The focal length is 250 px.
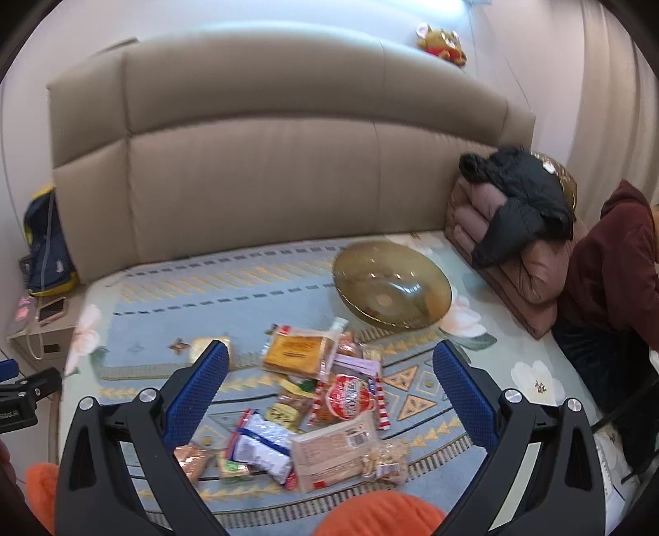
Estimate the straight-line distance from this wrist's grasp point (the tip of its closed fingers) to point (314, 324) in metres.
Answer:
0.372

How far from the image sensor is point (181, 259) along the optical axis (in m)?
0.562

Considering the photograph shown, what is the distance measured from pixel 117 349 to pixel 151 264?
24.4 centimetres

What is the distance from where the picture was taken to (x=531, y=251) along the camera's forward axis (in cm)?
47.0

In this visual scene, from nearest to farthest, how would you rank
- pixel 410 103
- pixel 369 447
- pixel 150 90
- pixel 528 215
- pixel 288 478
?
pixel 288 478, pixel 369 447, pixel 150 90, pixel 528 215, pixel 410 103

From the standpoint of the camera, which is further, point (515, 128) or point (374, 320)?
point (515, 128)

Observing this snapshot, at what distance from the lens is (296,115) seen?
1.701ft

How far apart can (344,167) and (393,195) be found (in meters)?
0.177

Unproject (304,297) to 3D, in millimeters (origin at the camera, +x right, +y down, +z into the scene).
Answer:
(-54, 52, 542)

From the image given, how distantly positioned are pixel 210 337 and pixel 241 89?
0.525m

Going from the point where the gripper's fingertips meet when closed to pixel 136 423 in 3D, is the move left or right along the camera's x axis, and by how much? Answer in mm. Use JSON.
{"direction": "left", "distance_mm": 60}

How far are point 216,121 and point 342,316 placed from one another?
515 mm

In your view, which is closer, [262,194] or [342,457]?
[342,457]

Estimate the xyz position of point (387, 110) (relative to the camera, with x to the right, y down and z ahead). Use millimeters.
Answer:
(157, -441, 580)

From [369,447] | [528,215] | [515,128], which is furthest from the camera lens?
[515,128]

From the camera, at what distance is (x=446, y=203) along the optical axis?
0.766 meters

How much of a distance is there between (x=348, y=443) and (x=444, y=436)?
0.568 feet

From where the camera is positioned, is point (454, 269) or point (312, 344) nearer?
point (312, 344)

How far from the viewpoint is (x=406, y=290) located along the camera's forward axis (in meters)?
0.556

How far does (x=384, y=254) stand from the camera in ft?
1.945

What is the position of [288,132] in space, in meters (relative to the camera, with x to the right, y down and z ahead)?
(-0.094, -0.322, 0.516)

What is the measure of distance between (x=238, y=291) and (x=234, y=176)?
0.257 meters

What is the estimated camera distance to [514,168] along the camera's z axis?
55.1 cm

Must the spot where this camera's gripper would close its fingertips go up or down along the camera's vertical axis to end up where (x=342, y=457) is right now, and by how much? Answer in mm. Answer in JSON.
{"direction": "down", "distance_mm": 223}

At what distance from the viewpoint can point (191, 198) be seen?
1.645ft

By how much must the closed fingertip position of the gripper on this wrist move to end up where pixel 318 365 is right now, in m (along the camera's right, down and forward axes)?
(-0.019, 0.111, 0.255)

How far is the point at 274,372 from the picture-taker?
16.07 inches
